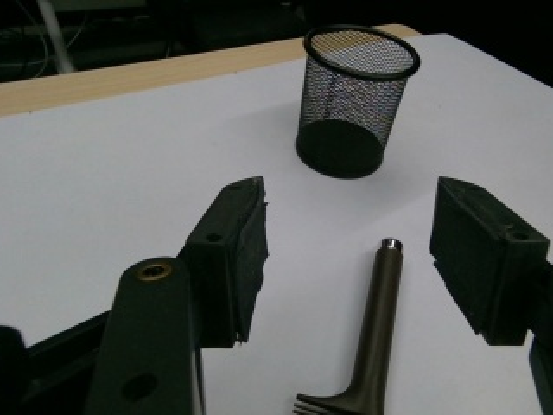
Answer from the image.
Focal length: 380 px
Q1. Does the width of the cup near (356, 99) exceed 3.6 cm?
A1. yes

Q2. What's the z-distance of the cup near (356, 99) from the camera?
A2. 27.6 cm or so.

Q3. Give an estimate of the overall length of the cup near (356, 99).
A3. Best guess, 12.6 cm.

